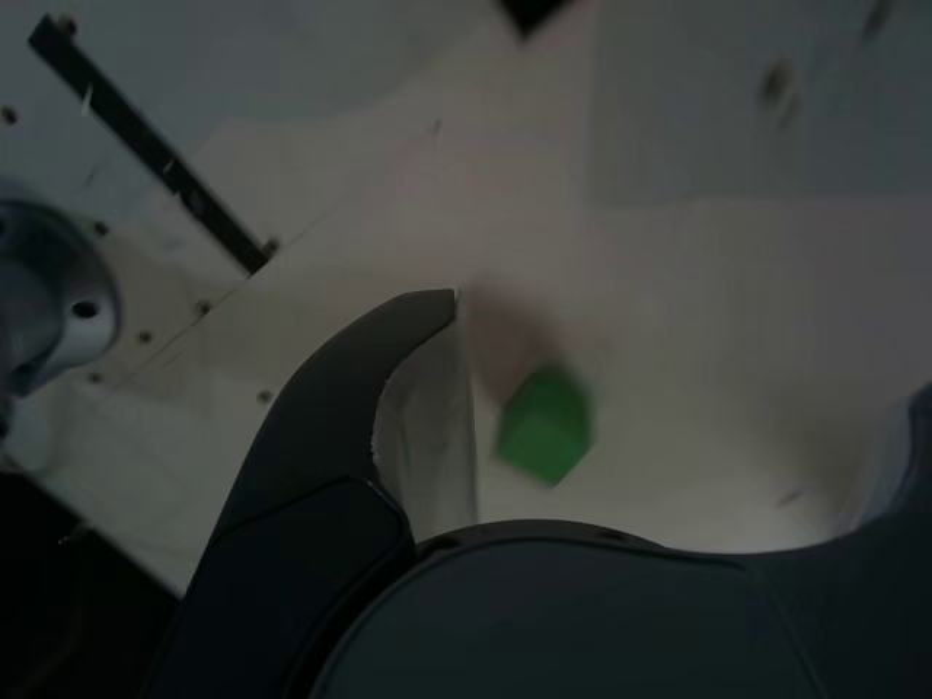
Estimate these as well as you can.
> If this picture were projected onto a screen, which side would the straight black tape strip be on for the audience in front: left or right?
Left.
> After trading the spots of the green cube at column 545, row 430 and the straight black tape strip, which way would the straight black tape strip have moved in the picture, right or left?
Right.
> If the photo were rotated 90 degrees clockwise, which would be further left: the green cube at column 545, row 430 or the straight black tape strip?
The green cube.
